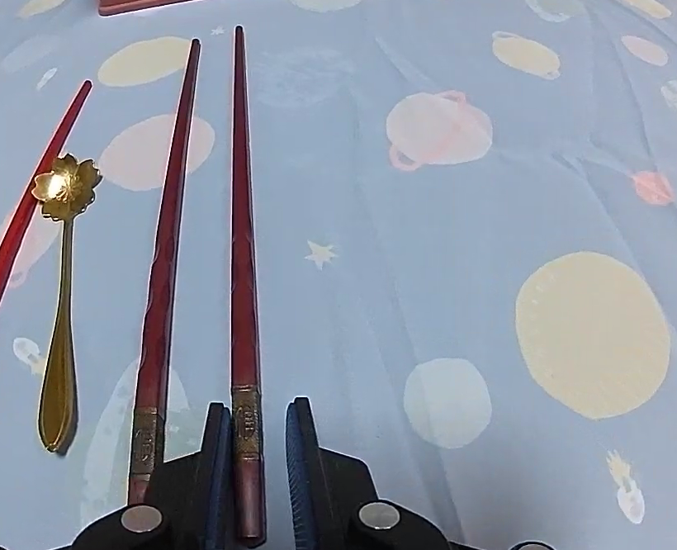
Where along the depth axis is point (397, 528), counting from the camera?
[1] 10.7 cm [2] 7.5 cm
[2] 7.5 cm
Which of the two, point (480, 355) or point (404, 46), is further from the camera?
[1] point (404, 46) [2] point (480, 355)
[1] point (404, 46)
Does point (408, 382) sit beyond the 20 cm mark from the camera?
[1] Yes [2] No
[2] No
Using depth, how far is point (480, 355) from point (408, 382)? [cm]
2.2 cm
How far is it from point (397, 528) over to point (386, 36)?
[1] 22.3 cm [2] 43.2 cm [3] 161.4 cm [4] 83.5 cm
[1] 22.3 cm
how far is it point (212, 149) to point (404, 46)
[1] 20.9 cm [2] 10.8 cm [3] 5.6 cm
[2] 10.8 cm
